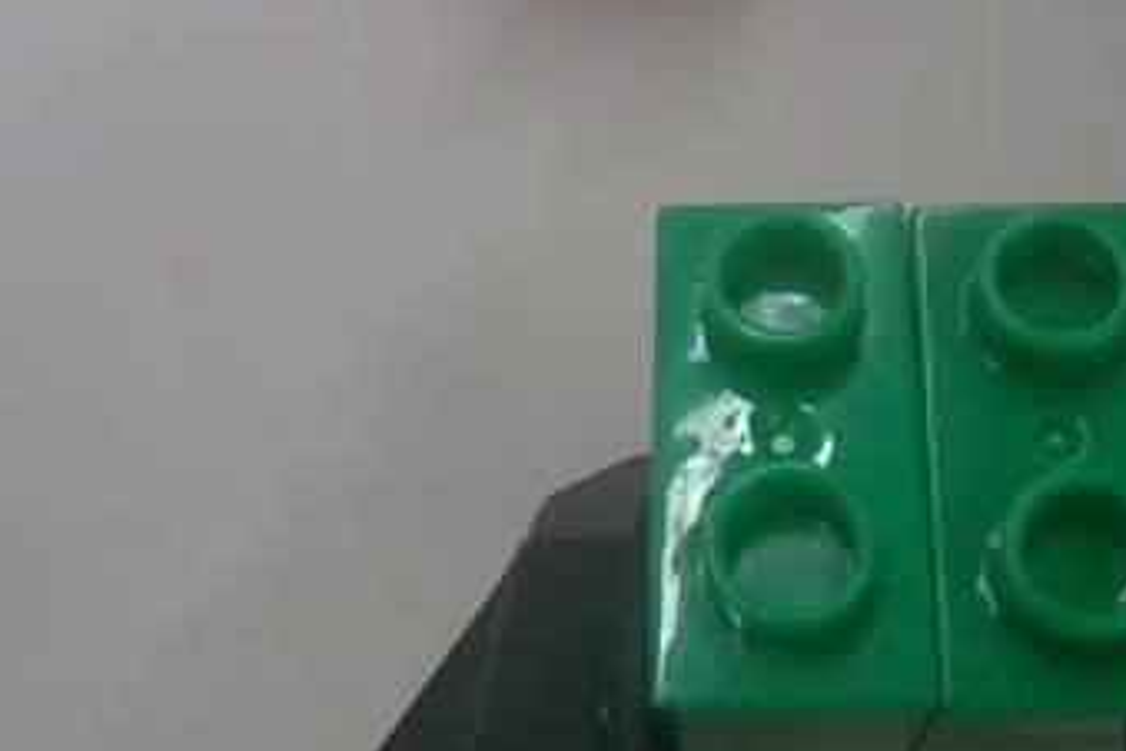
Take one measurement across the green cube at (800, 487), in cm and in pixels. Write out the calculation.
Physical span ≈ 1.6 cm
Edges: (651, 496), (923, 481)
Span in pixels = √((923 − 651)² + (496 − 481)²) = 272 px
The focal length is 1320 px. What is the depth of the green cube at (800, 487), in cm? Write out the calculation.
Depth = focal length × physical span / span in pixels = 1320 × 1.6 / 272 = 7.8 cm
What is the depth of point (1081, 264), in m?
0.082
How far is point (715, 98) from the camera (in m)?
0.145
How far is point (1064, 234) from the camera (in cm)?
8.2
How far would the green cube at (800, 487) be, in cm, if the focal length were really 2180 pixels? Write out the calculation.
Depth = focal length × physical span / span in pixels = 2180 × 1.6 / 272 = 12.8 cm
